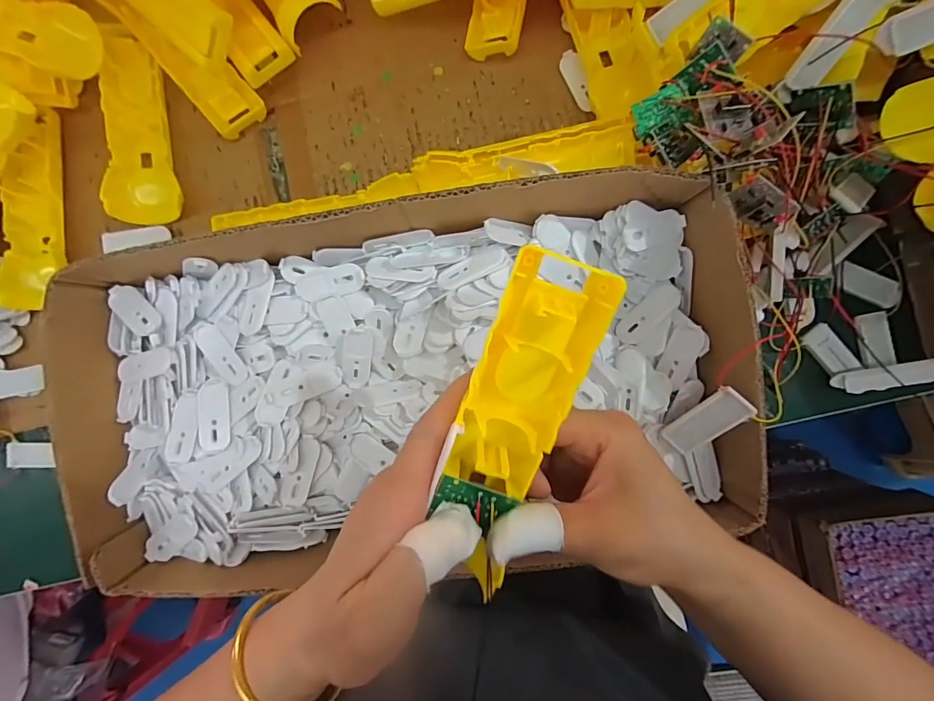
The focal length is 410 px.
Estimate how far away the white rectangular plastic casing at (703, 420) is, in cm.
25.2
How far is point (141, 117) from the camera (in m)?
0.318
